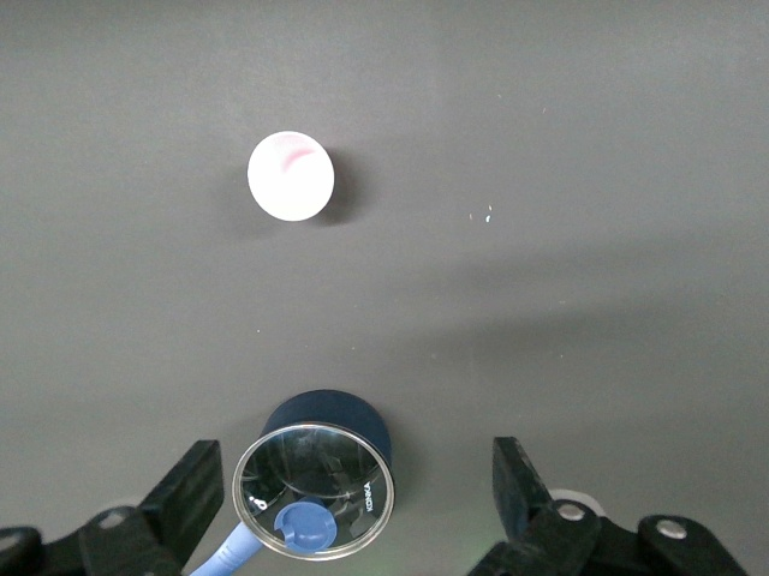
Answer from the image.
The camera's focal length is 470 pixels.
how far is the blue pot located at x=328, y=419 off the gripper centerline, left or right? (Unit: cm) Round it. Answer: left 5 centimetres
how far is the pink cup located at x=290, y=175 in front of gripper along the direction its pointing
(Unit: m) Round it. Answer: approximately 0.33 metres
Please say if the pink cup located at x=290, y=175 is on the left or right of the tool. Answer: left
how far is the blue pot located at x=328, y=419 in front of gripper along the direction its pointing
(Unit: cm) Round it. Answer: approximately 32 centimetres
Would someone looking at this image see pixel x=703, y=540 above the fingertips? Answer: no
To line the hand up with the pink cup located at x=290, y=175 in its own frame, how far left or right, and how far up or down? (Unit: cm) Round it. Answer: left 9 centimetres, up 15 centimetres
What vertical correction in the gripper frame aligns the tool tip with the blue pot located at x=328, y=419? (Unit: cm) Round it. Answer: down 10 centimetres
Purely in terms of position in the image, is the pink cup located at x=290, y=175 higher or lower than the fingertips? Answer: higher
